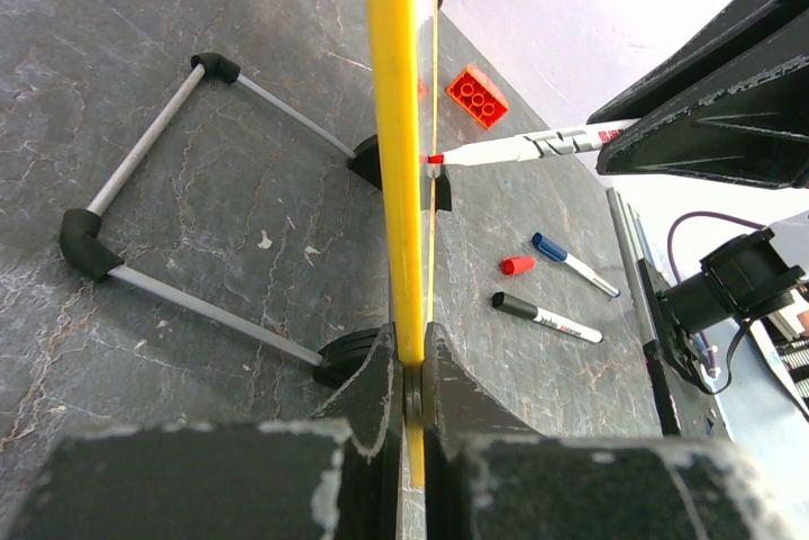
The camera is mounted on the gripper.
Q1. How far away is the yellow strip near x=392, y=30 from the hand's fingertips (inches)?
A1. 4.0 inches

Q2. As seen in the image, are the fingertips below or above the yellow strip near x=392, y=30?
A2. below

